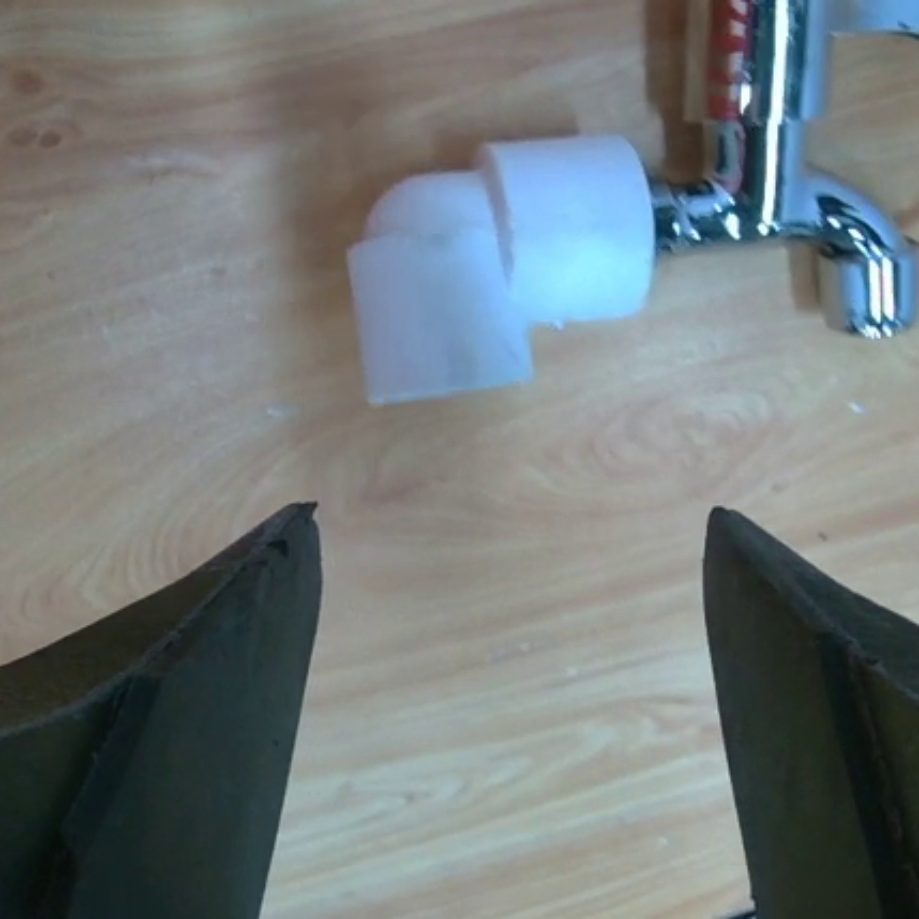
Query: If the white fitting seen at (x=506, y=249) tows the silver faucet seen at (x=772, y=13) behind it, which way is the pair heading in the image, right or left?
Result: left
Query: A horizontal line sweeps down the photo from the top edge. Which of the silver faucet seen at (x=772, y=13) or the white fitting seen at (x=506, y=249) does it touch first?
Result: the silver faucet
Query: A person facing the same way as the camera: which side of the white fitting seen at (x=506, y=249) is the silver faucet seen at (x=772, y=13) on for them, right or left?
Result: right
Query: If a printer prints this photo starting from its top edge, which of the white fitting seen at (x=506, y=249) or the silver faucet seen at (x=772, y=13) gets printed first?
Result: the silver faucet
